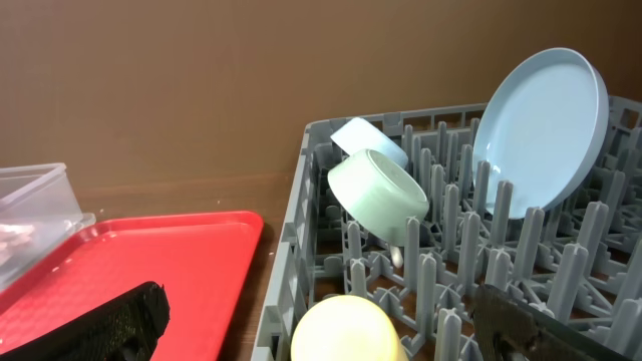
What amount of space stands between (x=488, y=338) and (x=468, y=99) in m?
0.547

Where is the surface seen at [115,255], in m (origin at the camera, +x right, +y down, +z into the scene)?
(-0.281, 0.105, 0.449)

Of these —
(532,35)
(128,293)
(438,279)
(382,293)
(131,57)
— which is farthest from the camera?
(131,57)

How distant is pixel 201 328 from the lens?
320mm

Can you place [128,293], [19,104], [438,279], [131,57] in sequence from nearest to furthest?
[128,293] → [438,279] → [131,57] → [19,104]

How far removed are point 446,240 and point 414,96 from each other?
0.963ft

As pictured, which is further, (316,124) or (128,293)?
(316,124)

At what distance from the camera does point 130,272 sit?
1.349 ft

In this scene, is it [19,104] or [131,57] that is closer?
[131,57]

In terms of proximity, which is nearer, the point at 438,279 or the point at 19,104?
the point at 438,279

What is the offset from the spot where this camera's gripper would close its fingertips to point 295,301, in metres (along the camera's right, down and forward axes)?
(-0.017, 0.059, 0.155)

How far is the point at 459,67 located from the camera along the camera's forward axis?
21.08 inches

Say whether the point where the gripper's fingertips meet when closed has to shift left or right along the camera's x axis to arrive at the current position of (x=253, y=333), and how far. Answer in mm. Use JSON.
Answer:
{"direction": "left", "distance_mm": 61}

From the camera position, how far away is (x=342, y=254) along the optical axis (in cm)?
37.0

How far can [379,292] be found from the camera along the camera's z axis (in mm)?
295

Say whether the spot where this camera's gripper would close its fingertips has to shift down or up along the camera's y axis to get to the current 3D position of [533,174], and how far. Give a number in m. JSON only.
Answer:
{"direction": "up", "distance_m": 0.040}

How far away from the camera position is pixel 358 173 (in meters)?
0.327

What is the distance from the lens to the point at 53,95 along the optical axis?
0.602 m

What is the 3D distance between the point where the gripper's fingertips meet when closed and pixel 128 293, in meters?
0.049

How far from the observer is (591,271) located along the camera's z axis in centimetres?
32.0

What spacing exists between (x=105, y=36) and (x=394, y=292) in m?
0.608

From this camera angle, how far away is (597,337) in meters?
0.244

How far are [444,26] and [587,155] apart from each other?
32.8cm

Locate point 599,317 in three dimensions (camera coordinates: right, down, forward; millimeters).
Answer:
(234, 114, 268)

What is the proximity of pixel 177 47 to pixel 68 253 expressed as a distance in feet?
1.183

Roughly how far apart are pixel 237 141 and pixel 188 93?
0.394ft

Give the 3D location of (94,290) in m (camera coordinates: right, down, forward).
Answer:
(-0.269, 0.133, 0.388)
